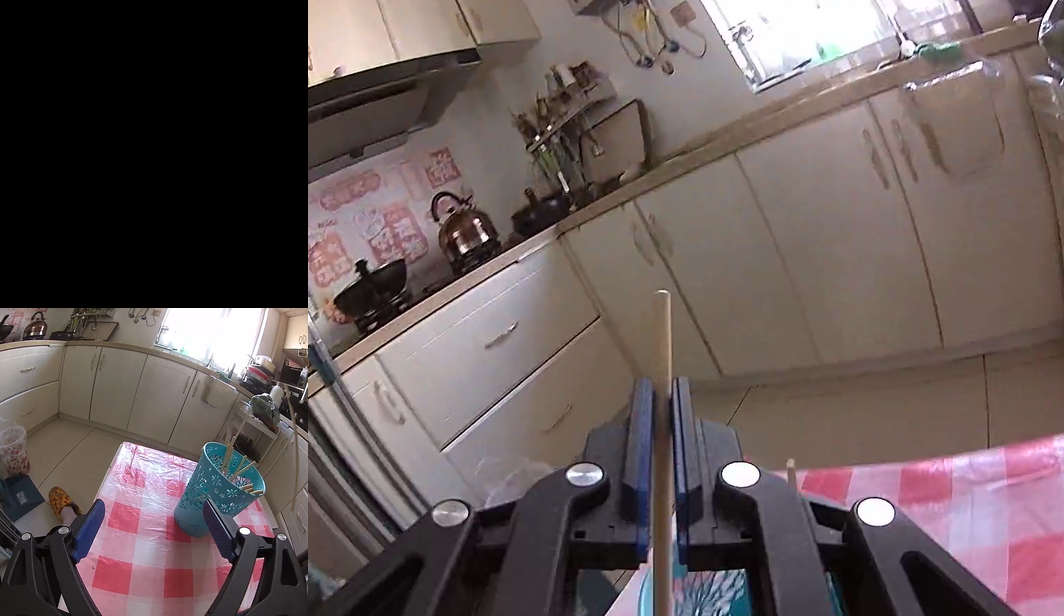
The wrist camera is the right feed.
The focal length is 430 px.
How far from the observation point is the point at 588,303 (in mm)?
1561

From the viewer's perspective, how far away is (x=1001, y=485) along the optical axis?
0.945ft

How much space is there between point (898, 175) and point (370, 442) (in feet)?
4.032

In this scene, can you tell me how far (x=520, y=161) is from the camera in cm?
192.7

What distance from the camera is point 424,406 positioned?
3.348ft

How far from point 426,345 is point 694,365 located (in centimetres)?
89.1

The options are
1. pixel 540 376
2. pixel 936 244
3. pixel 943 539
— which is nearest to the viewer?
pixel 943 539

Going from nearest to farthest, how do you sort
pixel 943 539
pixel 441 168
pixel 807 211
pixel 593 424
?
pixel 943 539, pixel 807 211, pixel 593 424, pixel 441 168

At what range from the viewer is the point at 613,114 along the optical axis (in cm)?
171.6

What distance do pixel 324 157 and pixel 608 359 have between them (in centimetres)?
141.4

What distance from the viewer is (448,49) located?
50.92 inches

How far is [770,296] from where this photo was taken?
3.990ft

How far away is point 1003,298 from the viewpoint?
0.858 metres

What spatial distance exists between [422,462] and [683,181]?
3.557ft

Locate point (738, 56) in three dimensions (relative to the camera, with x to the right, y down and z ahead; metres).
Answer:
(0.210, -0.928, 1.401)

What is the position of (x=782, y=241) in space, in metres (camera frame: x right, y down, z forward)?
(0.255, -0.173, 1.105)

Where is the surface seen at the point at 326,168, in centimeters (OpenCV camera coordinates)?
(-144.8, -54.6, 120.8)

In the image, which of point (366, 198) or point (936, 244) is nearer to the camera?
point (936, 244)

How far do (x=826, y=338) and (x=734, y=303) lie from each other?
11.74 inches

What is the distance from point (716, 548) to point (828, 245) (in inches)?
41.60

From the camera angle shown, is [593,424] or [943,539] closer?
[943,539]

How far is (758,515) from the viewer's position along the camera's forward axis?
0.073 m

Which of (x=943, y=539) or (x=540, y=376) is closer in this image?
(x=943, y=539)
